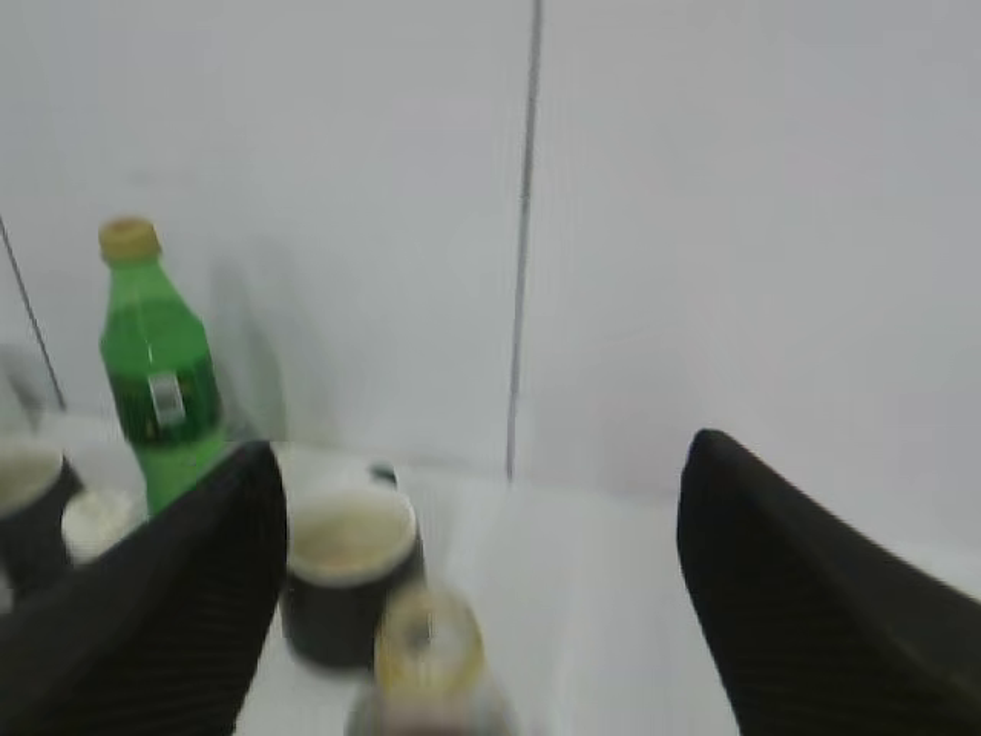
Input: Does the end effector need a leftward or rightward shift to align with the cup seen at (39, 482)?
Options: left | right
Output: left
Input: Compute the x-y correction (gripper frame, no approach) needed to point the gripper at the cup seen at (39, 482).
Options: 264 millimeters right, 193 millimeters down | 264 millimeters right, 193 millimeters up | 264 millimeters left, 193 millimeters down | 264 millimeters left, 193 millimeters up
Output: 264 millimeters left, 193 millimeters down
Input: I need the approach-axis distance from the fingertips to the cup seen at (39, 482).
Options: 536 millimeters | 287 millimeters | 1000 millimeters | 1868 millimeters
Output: 287 millimeters
